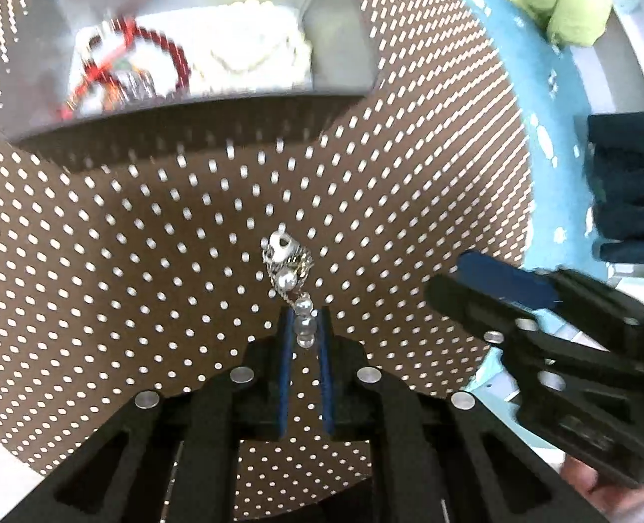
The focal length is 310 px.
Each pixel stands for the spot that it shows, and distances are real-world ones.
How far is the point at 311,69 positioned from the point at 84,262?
0.15 m

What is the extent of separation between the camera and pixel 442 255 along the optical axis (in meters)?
0.18

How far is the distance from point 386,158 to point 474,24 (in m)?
0.18

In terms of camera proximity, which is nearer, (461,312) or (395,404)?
(395,404)

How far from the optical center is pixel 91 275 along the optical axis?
0.11 m

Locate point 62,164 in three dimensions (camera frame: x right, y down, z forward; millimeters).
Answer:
(-124, -44, 101)

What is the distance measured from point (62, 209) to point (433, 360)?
0.745 feet

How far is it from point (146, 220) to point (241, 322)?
0.07 m

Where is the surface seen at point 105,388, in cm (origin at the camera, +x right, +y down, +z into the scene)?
(-10.7, 6.6, 11.6)

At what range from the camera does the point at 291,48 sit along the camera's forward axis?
0.442 ft

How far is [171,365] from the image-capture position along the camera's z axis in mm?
128

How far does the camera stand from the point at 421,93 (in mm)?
165

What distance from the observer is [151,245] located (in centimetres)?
12.3

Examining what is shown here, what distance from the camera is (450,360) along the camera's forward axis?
188mm

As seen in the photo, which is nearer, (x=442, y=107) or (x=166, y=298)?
(x=166, y=298)

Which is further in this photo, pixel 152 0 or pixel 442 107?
pixel 442 107

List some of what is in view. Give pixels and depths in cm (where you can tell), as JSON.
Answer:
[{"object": "open grey box", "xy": [184, 123]}, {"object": "brown polka-dot tablecloth", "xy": [104, 242], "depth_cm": 11.4}, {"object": "red bead bracelet", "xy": [153, 48]}, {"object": "white pearl necklace", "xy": [248, 53]}]

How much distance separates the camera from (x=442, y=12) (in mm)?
172
